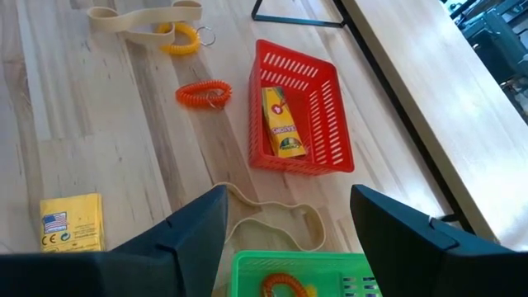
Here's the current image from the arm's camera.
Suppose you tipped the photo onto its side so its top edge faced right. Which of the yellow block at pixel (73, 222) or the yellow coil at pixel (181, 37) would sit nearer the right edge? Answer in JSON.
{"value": "the yellow coil"}

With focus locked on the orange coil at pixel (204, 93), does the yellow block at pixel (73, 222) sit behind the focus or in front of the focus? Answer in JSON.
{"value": "in front of the focus"}

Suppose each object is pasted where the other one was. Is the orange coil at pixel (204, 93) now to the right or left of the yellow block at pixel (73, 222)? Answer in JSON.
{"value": "left"}

